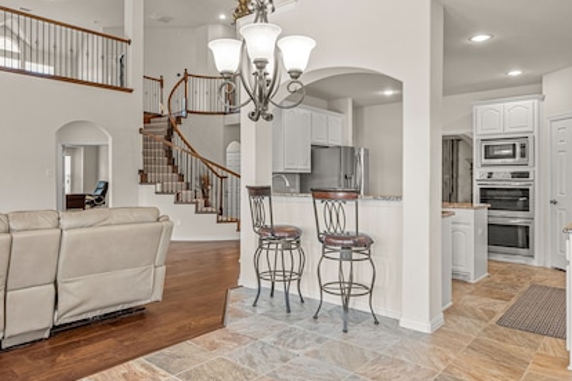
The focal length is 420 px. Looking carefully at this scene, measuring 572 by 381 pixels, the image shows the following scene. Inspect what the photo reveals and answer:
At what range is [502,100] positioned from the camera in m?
6.11

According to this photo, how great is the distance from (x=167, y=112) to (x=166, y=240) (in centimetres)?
668

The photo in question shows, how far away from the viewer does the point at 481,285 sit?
4.91 metres

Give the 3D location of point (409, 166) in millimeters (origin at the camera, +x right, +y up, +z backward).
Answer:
(987, 198, -3438)

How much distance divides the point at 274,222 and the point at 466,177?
195 inches

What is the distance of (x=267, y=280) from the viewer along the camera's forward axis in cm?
411

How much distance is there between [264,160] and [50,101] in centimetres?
419

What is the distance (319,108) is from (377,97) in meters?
1.18

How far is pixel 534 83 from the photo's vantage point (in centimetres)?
623

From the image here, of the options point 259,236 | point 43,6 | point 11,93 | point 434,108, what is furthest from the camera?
point 43,6

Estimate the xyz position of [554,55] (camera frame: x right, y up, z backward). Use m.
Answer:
(3.09, 1.56, -5.00)

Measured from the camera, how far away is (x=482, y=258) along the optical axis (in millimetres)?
5265

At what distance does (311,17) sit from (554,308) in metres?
3.53

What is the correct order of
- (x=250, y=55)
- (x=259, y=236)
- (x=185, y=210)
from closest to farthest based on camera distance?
(x=250, y=55) → (x=259, y=236) → (x=185, y=210)

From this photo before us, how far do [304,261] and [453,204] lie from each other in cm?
222

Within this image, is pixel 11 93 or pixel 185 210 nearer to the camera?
pixel 11 93

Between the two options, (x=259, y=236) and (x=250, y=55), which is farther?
(x=259, y=236)

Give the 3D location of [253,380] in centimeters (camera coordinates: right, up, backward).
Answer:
(-19, -110, -245)

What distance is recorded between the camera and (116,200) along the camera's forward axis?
7.34 metres

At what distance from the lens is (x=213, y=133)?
10.2 metres

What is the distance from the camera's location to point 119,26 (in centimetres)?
1082

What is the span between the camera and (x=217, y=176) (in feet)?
26.3

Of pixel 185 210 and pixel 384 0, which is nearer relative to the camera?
pixel 384 0
